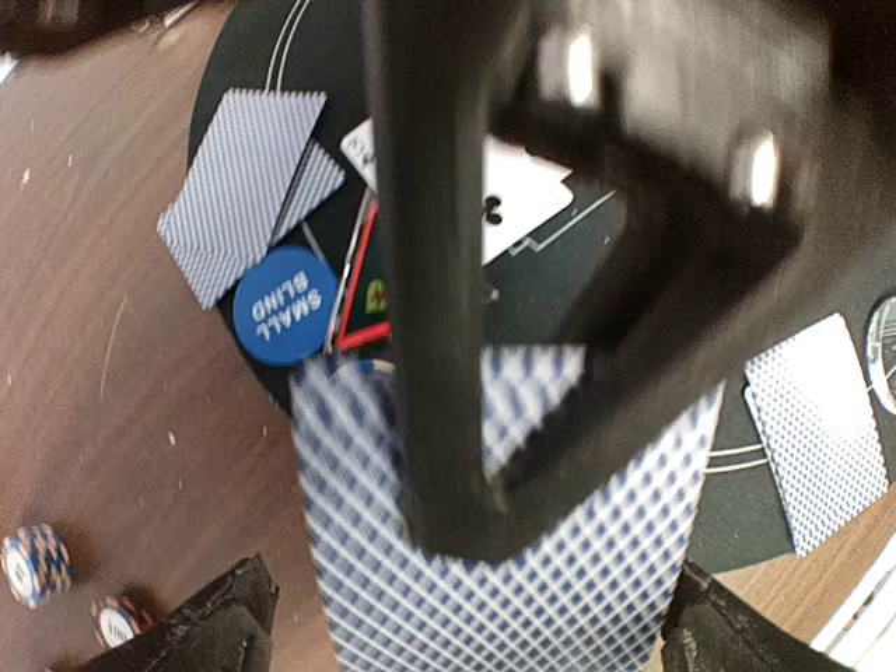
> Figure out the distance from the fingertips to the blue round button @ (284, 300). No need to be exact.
approximately 5 in
